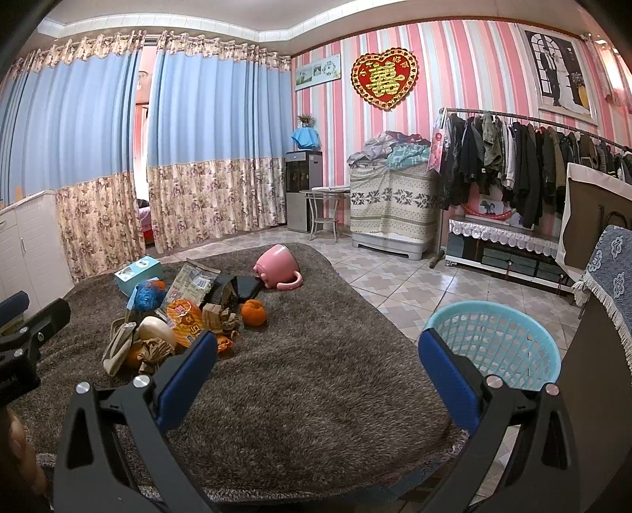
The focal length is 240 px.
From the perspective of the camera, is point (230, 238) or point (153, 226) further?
point (230, 238)

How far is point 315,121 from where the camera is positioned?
282.2cm

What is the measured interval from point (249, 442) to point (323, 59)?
3.592 meters

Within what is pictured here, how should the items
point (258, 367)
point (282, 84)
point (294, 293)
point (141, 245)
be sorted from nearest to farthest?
point (258, 367) < point (294, 293) < point (141, 245) < point (282, 84)

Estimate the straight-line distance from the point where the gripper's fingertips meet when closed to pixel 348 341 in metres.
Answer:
0.204

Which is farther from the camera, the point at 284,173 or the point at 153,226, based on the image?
the point at 284,173

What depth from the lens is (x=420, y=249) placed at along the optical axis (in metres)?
2.012

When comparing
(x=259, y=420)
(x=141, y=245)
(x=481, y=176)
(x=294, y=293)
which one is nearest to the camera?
(x=259, y=420)

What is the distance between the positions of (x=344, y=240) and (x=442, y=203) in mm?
1214

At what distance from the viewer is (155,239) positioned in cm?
213.6

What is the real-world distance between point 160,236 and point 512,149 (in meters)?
3.263

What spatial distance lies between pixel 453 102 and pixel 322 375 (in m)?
2.557

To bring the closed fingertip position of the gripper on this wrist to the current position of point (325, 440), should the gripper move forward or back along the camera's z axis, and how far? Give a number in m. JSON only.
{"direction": "forward", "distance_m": 0.056}

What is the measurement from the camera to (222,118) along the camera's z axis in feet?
7.585

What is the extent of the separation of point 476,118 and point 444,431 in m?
2.117

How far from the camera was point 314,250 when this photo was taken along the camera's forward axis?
685mm

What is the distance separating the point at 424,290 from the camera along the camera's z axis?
4.964 feet

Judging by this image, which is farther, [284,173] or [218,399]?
[284,173]

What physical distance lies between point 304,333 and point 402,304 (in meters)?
1.156

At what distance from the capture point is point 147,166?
1865 millimetres

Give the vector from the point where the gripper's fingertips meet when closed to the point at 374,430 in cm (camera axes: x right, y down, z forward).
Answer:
(5.6, 13.4, 6.4)

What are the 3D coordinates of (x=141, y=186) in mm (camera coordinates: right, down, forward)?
(-1860, -772, 2003)

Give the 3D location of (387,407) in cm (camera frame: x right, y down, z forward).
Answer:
(7.5, 15.9, 21.8)

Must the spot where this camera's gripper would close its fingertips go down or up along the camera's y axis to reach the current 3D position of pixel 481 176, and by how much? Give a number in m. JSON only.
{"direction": "up", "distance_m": 0.676}

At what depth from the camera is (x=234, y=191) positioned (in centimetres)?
271.3

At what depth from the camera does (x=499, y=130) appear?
1243 millimetres

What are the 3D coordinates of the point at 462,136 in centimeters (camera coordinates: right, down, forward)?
(111.3, -94.2, 144.6)
